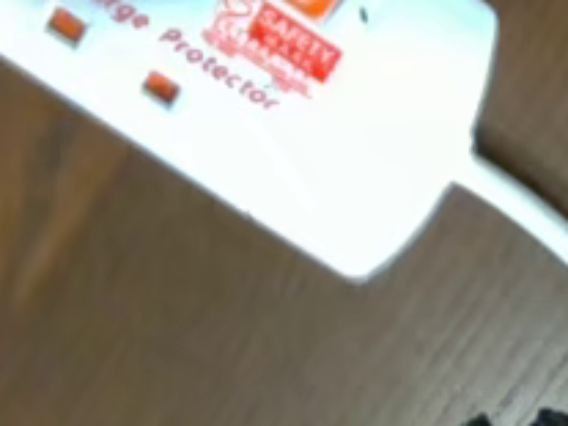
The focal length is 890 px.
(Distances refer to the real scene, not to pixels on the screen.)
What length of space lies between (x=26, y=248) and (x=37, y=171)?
0.063 feet

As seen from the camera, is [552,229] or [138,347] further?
[138,347]

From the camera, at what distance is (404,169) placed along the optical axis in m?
0.186

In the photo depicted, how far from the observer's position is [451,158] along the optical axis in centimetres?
18.4

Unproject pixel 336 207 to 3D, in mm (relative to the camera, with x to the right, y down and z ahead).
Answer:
(12, -1, 192)

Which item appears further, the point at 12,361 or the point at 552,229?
the point at 12,361

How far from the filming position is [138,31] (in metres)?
0.190

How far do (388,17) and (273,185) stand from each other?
4.3 cm

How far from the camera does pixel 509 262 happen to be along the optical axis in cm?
20.7

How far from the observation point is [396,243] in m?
0.195

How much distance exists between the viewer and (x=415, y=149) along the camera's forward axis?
0.184 metres

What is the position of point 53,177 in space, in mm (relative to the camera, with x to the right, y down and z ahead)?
(-52, -9, 227)

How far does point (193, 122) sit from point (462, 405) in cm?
9.4

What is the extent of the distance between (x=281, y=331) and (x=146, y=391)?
3.7cm

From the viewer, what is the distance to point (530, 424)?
21.4 centimetres

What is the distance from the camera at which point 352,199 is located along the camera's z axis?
19.1 centimetres

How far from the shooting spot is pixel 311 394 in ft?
0.741

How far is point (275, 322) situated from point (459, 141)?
69 millimetres

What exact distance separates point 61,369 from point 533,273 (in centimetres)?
11.8

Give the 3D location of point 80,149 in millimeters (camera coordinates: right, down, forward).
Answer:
(-45, -15, 224)

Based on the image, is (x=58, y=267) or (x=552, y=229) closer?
(x=552, y=229)
